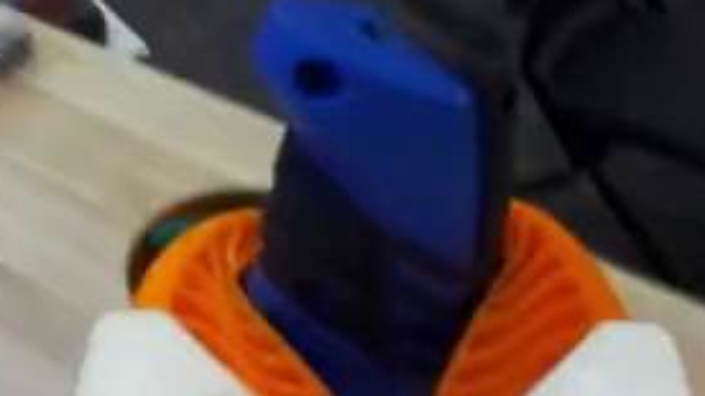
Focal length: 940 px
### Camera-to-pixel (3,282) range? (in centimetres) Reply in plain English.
The distance between the camera and pixel (3,282) comes out to 78.8 centimetres.

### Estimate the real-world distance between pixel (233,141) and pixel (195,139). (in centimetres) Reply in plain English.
Going straight from pixel (233,141) to pixel (195,139) covers 4.0 centimetres.

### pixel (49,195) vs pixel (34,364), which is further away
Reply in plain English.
Between pixel (49,195) and pixel (34,364), the one lying at greater depth is pixel (49,195).

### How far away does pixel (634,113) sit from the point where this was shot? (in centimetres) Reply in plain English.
The depth of pixel (634,113) is 153.7 centimetres.

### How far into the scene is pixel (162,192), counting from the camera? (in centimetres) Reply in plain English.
Pixel (162,192) sits 87.9 centimetres from the camera.

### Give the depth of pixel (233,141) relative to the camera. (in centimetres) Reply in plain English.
Measured from the camera, pixel (233,141) is 94.2 centimetres away.

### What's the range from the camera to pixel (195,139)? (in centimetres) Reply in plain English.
The depth of pixel (195,139) is 94.7 centimetres.

